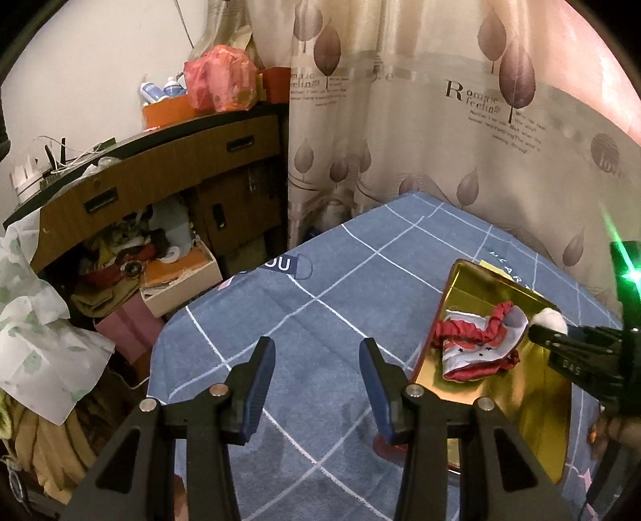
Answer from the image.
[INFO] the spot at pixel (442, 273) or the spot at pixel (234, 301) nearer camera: The spot at pixel (234, 301)
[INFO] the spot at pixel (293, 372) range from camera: 21.0cm
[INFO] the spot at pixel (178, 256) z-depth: 78.3cm
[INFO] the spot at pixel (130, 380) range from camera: 65.2cm
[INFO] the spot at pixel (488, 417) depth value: 5.5cm
